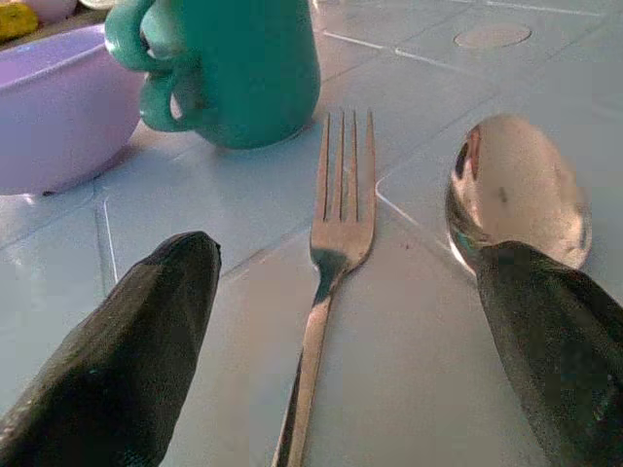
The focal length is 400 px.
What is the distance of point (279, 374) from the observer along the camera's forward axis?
0.343ft

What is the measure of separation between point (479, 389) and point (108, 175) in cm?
20.3

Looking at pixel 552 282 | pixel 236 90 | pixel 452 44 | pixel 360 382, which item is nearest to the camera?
pixel 552 282

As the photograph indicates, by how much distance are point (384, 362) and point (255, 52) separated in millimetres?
129

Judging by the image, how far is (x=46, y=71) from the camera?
0.536ft

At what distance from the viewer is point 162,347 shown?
0.067 m

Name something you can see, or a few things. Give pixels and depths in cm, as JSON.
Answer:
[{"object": "slim polished steel fork", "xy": [337, 242], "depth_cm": 13.3}, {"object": "shiny steel spoon", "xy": [515, 189], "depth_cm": 11.4}]

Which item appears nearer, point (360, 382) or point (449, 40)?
point (360, 382)

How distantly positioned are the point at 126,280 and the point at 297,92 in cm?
13.7

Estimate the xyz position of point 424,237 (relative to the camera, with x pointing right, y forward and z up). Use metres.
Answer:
(0.038, 0.129, -0.004)

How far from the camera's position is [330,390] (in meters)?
0.099

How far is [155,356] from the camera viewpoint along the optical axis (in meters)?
0.065

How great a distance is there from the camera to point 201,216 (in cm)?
16.5

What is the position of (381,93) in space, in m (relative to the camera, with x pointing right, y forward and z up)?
(0.039, 0.212, 0.072)

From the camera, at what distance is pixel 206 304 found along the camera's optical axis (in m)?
0.092

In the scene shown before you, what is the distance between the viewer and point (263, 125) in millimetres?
186

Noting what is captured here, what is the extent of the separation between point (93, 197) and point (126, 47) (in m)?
0.088

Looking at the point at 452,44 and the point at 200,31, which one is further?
the point at 452,44
